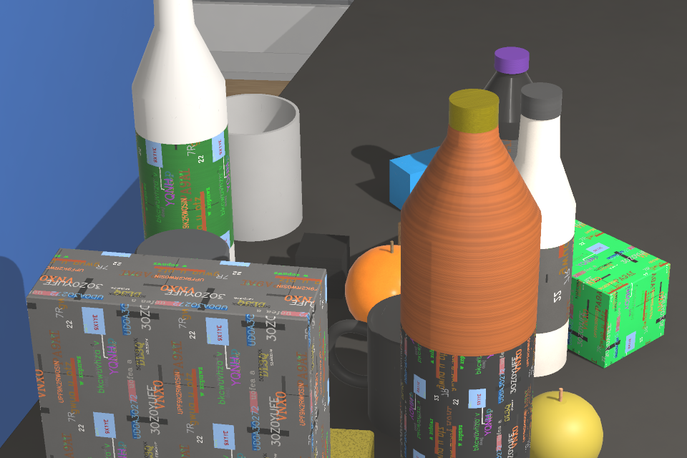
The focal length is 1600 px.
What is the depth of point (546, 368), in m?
1.25
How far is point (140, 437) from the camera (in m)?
0.99
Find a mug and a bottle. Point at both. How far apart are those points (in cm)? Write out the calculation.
Mug: at (264, 166), depth ≈ 141.8 cm
Bottle: at (469, 295), depth ≈ 97.9 cm
Difference across the image ≈ 17.5 cm
Depth difference = 141.8 - 97.9 = 43.9 cm
Total distance = √(difference across the image² + depth difference²) = √(17.5² + 43.9²) = 47.3 cm
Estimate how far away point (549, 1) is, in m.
1.97
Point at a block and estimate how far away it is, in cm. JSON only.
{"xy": [327, 257], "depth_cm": 134.4}
